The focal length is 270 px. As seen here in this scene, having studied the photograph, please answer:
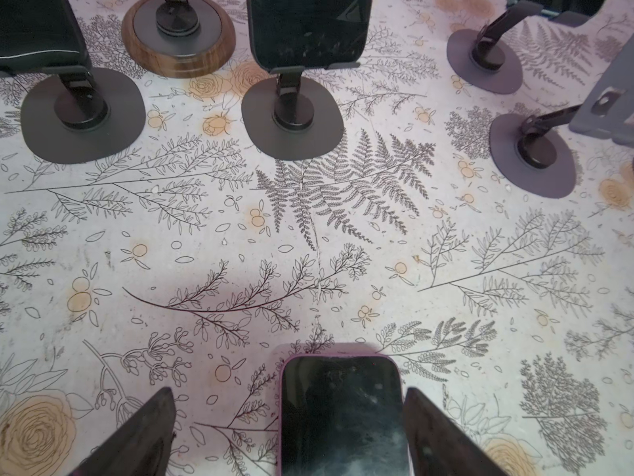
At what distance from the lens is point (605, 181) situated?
0.272 meters

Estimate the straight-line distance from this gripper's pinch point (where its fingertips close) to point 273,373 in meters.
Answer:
0.068

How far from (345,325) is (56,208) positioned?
0.203 metres

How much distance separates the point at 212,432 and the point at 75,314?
10.2 centimetres

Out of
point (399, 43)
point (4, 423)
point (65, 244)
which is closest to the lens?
point (4, 423)

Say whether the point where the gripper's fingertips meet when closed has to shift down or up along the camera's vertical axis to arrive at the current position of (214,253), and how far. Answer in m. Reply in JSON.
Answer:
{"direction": "up", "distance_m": 0.045}

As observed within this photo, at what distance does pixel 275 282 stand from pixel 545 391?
0.190 metres

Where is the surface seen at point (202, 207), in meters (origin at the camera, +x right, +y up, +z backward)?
(-0.081, 0.020, -0.181)

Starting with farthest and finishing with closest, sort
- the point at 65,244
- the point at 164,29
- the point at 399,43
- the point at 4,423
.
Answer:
the point at 399,43 > the point at 164,29 > the point at 65,244 > the point at 4,423

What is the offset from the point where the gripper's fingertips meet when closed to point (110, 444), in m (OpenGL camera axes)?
(-0.043, 0.005, 0.030)

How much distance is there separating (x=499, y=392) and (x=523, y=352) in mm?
33

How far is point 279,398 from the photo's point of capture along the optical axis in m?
0.142

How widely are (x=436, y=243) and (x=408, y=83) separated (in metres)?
0.153

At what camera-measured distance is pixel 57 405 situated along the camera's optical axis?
0.410 feet

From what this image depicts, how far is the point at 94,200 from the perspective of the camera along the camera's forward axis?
166 millimetres

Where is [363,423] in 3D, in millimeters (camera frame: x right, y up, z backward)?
(25, -97, -148)

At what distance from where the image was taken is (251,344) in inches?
6.18

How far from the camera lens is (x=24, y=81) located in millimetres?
186

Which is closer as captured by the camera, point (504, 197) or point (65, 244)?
point (65, 244)

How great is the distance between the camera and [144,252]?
0.162m

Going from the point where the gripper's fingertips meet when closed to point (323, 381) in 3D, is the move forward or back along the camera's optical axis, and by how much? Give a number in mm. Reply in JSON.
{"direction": "forward", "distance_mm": 59}

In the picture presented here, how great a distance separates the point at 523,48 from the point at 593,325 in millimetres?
277

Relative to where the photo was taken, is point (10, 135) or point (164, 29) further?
point (164, 29)

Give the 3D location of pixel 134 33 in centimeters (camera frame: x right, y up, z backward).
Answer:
(-15.0, 15.7, -21.1)

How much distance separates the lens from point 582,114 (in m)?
0.204

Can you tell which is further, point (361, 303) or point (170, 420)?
point (361, 303)

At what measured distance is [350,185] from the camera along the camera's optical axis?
213 mm
